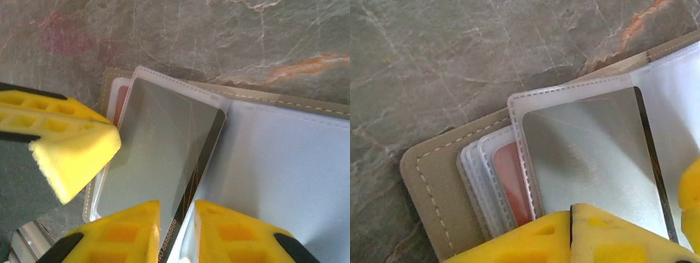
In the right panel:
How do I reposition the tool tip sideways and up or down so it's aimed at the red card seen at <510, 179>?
Left 0.019 m, then up 0.008 m.
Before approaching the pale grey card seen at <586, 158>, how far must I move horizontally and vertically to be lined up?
Right 0.003 m, then up 0.003 m.
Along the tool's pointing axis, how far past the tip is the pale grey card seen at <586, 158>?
0.027 m.
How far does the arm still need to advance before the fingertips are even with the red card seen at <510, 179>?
0.009 m.
